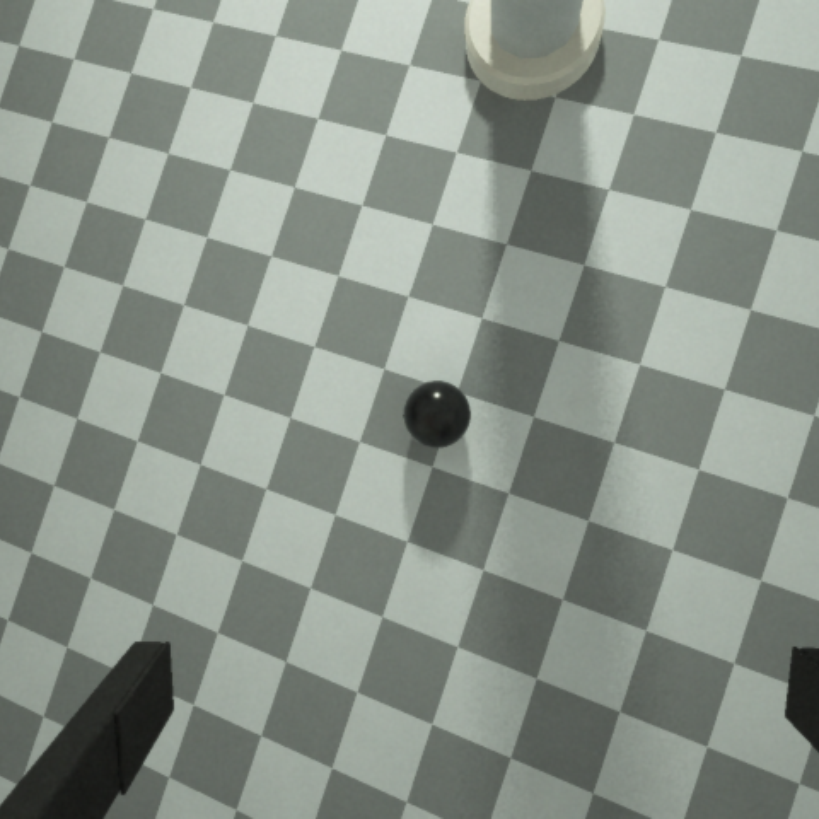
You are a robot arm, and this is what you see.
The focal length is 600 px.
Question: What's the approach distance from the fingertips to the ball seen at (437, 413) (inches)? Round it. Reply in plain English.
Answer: That'd be 10 inches.

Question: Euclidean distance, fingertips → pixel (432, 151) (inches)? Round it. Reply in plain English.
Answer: Estimated at 15 inches.

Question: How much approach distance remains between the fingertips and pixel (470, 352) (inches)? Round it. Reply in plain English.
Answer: About 12 inches.

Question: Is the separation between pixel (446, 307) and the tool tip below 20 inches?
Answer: yes

